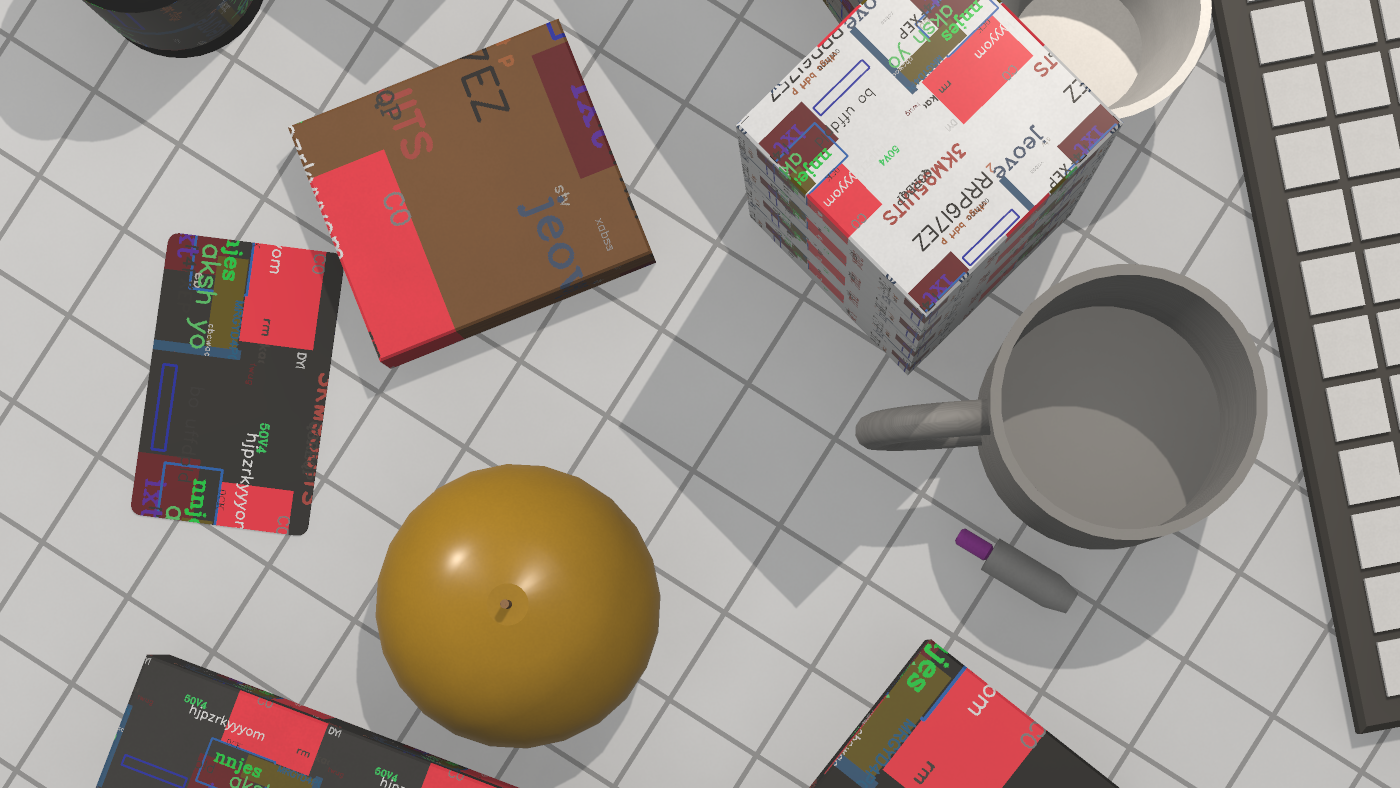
| pixel (x=720, y=27) z distance from camera (cm) | 112.6 |
| the mug @ (x=1106, y=409)-the box @ (x=920, y=162) closer to camera | box |
| camera depth of the plug @ (x=1020, y=572) (cm) | 110.1 |
| depth of pixel (x=532, y=39) (cm) | 109.8 |
| pixel (x=790, y=731) distance to camera (cm) | 111.1 |
| pixel (x=565, y=148) depth value (cm) | 109.6 |
